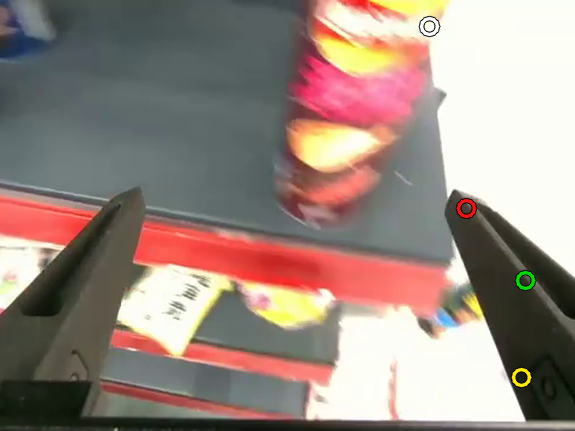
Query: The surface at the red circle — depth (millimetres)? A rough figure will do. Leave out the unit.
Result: 109
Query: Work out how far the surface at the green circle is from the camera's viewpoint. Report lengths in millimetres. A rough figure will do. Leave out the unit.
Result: 84
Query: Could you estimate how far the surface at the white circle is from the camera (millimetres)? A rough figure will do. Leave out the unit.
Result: 146
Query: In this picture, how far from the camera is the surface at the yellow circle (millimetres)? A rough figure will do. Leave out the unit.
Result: 87
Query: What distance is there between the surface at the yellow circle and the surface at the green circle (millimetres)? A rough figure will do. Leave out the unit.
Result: 21
